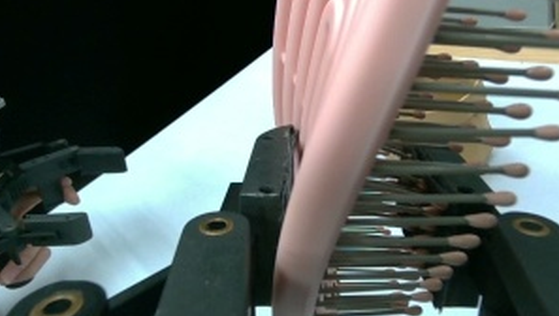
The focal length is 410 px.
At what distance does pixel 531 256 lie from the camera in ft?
0.205

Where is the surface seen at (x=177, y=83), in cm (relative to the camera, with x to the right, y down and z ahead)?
(-34.3, -25.4, 140.7)

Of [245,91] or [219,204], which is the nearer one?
[219,204]

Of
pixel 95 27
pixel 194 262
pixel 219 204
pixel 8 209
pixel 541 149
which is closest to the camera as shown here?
pixel 194 262

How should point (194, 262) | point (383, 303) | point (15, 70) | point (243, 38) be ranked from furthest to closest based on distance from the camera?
point (243, 38), point (15, 70), point (383, 303), point (194, 262)

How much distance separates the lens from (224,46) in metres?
1.501

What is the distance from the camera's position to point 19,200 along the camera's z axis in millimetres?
369

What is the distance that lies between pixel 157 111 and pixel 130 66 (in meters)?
0.171

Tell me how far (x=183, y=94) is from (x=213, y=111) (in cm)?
90.1

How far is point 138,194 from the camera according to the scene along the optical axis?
19.16 inches

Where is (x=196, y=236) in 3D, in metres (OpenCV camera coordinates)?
(-0.014, 0.013, 0.072)

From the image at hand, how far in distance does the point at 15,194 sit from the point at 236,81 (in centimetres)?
34.9

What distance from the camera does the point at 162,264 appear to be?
0.375 m

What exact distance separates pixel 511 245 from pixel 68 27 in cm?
126.1

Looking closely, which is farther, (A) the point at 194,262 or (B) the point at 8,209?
(B) the point at 8,209

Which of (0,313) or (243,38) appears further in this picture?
(243,38)

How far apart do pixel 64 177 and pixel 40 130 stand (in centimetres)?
88.7

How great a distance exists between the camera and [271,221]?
0.260 feet

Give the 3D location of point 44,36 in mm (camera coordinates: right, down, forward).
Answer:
(-605, -315, 1081)

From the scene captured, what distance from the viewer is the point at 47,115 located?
1144mm

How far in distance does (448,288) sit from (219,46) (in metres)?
1.487

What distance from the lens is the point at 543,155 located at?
0.943ft

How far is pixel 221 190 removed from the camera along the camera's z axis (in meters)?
0.426
